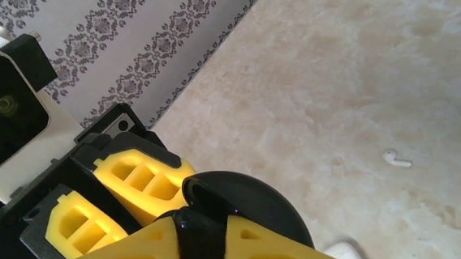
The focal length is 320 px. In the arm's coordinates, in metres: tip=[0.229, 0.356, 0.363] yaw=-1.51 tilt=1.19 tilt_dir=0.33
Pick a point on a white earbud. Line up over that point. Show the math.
White earbud: at (394, 160)
Where the gripper would land: (203, 236)
Gap right in the image ≈ 0.060 m
Gap up in the image ≈ 0.168 m
Image right, in the arm's axes = (cos(yaw), sin(yaw)) = (cos(-1.51), sin(-1.51)) = (0.061, -0.998)
Image up, in the arm's axes = (-sin(yaw), cos(yaw)) = (0.998, 0.061)
Move = gap right × image right + gap up × image up = 0.060 × (0.061, -0.998) + 0.168 × (0.998, 0.061) = (0.171, -0.050) m
New position = tip + move = (0.229, 0.356) + (0.171, -0.050) = (0.400, 0.306) m
Length of the move = √(0.171² + (-0.050)²) = 0.178 m
Lined up already (within 0.02 m)? 0.178 ≥ 0.02, so no
